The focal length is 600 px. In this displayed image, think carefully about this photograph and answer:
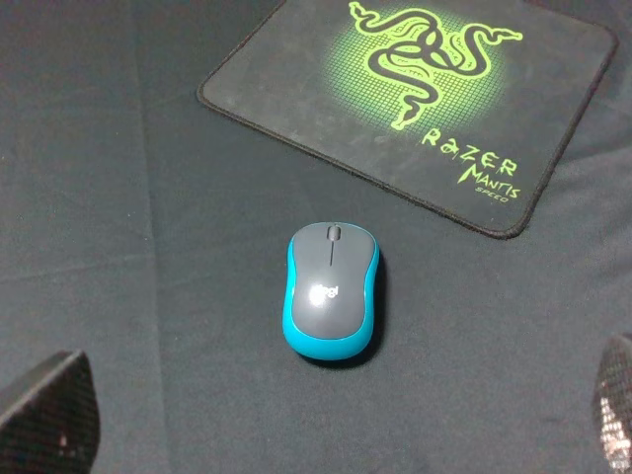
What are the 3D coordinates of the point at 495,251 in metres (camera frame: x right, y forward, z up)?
(0.116, 0.400, -0.007)

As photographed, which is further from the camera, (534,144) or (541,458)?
(534,144)

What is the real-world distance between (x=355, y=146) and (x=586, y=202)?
0.549 feet

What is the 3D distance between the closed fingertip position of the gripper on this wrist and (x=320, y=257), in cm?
22.9

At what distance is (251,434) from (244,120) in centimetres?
23.6

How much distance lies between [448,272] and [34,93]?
0.347m

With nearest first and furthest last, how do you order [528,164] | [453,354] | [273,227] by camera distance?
[453,354] → [273,227] → [528,164]

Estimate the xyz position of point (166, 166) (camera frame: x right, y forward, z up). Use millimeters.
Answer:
(-111, 434, 53)

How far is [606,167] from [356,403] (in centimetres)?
25.8

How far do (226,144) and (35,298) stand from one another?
0.550 feet

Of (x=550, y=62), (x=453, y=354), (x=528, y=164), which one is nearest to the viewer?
(x=453, y=354)

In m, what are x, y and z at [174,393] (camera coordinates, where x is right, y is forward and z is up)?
(-0.083, 0.342, -0.087)

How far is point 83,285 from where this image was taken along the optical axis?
38.0cm

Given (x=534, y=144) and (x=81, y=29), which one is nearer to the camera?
(x=534, y=144)

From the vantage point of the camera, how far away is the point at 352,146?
44.4 cm

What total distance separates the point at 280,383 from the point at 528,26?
0.376 meters

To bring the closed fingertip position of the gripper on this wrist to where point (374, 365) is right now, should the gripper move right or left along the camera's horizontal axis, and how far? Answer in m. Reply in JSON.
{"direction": "right", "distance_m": 0.029}

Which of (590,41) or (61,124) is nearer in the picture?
(61,124)

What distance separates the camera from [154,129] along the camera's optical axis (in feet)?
1.487

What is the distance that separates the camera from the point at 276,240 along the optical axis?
40.0cm

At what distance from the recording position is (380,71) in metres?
0.485

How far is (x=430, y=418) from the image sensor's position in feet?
1.107

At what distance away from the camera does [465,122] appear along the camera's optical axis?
0.458 metres

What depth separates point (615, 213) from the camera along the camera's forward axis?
41.9 cm

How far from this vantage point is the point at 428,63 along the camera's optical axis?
1.609 ft

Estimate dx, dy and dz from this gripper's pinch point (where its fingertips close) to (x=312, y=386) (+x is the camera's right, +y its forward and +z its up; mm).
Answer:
(-8, 222, -54)

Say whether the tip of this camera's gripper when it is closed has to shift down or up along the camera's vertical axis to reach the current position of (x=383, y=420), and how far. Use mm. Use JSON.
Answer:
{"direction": "down", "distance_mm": 71}
